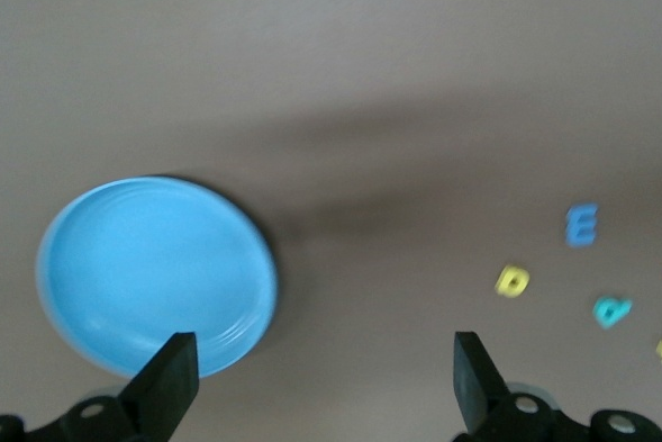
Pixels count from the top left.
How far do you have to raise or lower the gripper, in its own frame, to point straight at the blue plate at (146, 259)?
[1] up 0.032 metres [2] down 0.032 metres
[2]
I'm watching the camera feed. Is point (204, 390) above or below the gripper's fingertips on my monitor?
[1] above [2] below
[2]
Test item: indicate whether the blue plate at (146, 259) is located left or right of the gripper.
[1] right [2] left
[2]
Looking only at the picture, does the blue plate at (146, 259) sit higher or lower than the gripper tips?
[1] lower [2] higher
[2]
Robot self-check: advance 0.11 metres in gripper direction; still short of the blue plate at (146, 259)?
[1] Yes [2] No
[1]
